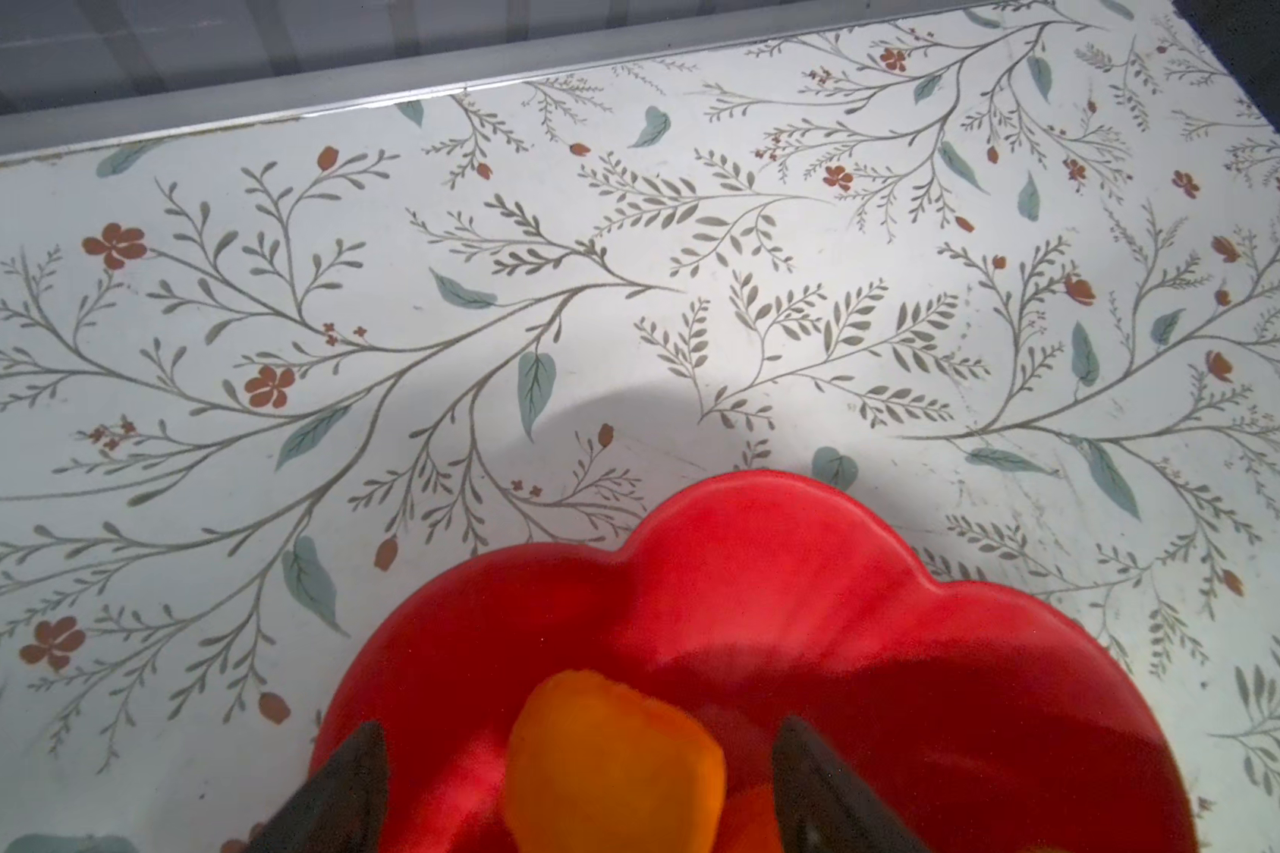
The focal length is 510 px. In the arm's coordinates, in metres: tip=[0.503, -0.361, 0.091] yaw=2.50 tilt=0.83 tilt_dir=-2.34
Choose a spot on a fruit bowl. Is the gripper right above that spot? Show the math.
Fruit bowl: pixel (762, 609)
Where the gripper would land: (542, 712)
Offset right in the picture ≈ 0.063 m
Offset up in the picture ≈ 0.028 m
Picture right, in the arm's axes = (cos(yaw), sin(yaw)) = (cos(2.50), sin(2.50)) = (-0.801, 0.598)
Picture up, in the arm's axes = (-sin(yaw), cos(yaw)) = (-0.598, -0.801)
Move = offset right · picture right + offset up · picture up = 0.063 · (-0.801, 0.598) + 0.028 · (-0.598, -0.801) = (-0.067, 0.015) m
New position = tip + move = (0.503, -0.361) + (-0.067, 0.015) = (0.436, -0.346) m
Distance to move = √((-0.067)² + 0.015²) = 0.069 m
Lined up (within 0.02 m)? 0.069 ≥ 0.02, so no
